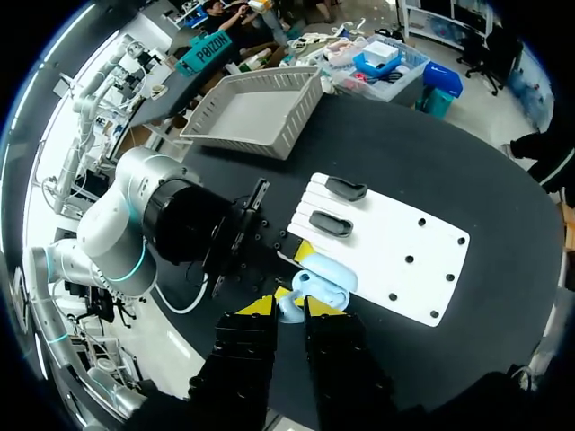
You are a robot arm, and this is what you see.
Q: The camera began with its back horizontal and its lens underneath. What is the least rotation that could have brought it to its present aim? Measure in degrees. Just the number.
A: 27
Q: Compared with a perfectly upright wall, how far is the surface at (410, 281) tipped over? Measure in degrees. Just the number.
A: 89
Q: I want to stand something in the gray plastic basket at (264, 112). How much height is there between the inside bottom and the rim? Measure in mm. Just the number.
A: 80
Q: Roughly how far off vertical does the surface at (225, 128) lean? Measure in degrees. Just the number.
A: 90
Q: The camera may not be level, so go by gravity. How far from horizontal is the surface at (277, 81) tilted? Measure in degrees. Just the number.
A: 84
